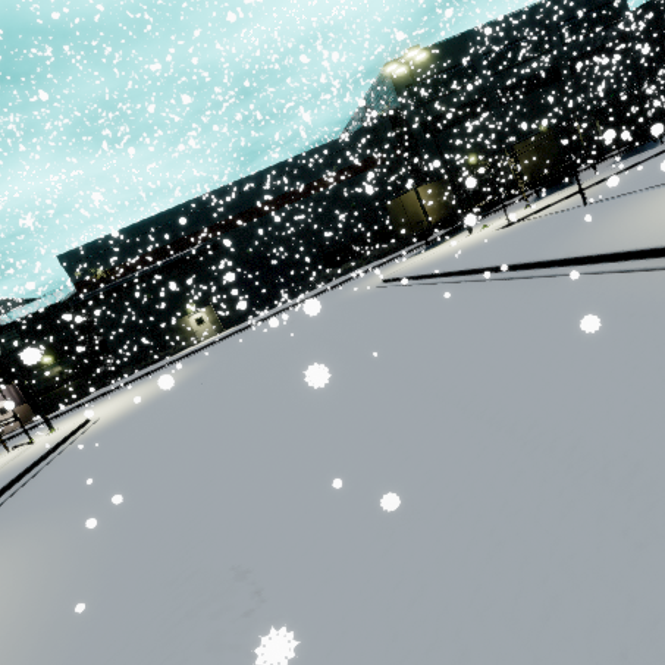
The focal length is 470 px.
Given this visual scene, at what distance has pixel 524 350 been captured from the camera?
6.87 metres

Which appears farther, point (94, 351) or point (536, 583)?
point (94, 351)

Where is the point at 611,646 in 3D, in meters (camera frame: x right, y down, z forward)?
(1.46, 1.64, 2.36)

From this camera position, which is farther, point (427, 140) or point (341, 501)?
point (427, 140)

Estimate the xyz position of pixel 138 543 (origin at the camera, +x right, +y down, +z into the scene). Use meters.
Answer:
(-2.61, 2.86, 6.27)

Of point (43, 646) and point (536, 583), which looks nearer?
point (536, 583)

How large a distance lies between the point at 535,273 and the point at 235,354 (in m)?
15.2

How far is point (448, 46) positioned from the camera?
42737 millimetres

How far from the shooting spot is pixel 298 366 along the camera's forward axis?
1317cm

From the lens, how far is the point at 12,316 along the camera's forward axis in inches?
1644

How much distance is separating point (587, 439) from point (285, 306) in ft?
110

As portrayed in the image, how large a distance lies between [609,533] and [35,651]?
5.58 m

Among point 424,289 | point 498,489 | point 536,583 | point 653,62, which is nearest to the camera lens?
point 536,583

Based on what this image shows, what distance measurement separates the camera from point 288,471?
636 cm

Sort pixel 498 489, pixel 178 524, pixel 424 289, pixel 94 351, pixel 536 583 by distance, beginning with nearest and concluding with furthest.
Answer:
pixel 536 583 → pixel 498 489 → pixel 178 524 → pixel 424 289 → pixel 94 351

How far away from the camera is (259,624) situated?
368cm

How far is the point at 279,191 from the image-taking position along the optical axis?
134ft

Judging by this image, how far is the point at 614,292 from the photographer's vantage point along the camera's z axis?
7557 mm

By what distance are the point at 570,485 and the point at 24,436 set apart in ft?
115

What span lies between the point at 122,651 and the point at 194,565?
3.34 ft

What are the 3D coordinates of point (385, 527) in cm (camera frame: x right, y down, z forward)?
(48, 177, 417)

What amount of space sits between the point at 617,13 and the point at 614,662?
59.9 metres

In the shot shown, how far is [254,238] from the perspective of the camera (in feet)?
134
